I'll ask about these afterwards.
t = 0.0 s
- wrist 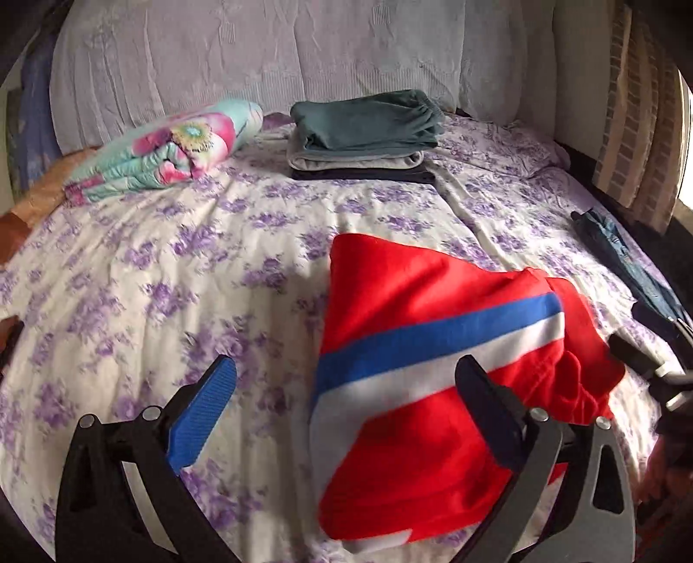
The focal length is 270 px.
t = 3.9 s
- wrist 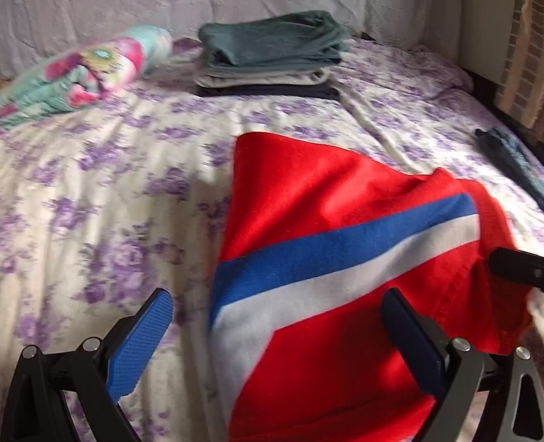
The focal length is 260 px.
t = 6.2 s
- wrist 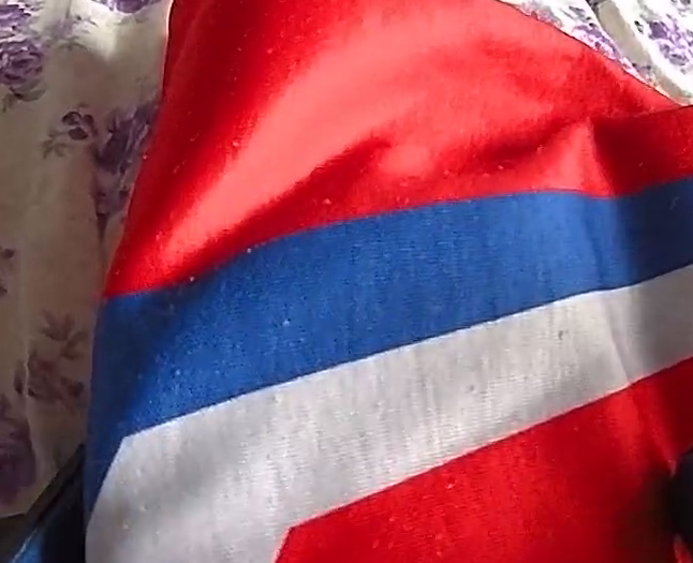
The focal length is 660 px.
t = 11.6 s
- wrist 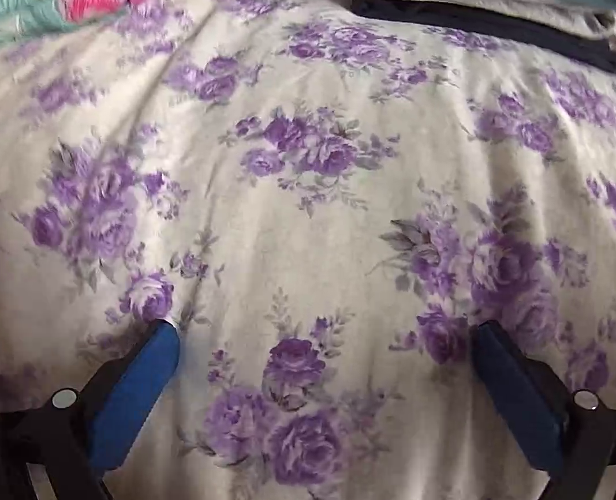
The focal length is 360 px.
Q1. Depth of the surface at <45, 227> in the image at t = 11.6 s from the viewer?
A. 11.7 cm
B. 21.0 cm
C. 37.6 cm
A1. A

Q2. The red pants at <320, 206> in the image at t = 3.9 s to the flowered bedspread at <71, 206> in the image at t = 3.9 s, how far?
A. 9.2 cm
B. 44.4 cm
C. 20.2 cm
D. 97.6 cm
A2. C

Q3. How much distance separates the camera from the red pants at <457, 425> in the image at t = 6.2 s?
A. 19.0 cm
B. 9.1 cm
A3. B

